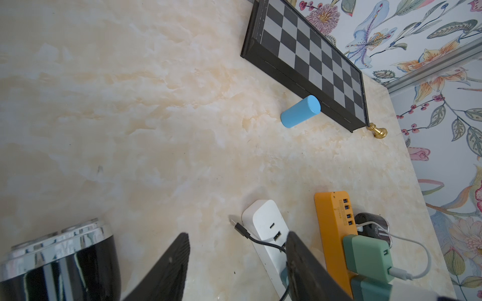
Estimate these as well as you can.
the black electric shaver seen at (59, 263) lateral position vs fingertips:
Left by 4.4 in.
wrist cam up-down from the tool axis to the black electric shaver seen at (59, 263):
Down by 0.8 in.
